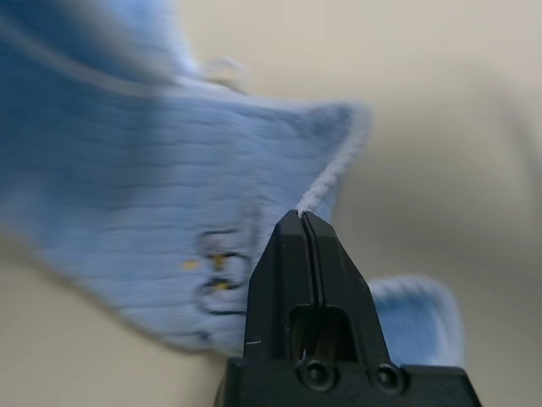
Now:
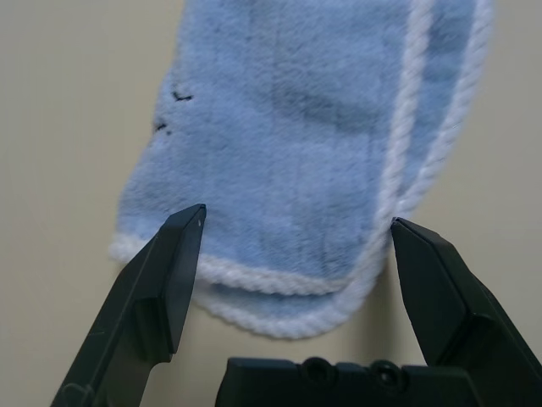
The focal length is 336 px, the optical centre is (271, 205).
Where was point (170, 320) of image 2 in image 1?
on the gripper
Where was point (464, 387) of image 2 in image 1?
on the gripper
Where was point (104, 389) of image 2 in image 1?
on the gripper
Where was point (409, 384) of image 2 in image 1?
on the gripper
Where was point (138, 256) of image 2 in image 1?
on the gripper
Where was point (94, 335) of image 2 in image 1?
on the gripper
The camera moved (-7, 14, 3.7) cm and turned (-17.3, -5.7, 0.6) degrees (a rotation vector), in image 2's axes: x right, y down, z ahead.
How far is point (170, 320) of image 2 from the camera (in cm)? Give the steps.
Same point in image 1: it moves with the camera, so can't triangulate
Depth by eye ≈ 8.2 cm
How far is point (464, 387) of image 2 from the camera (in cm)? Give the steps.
Same point in image 1: it moves with the camera, so can't triangulate
Depth by eye ≈ 5.9 cm
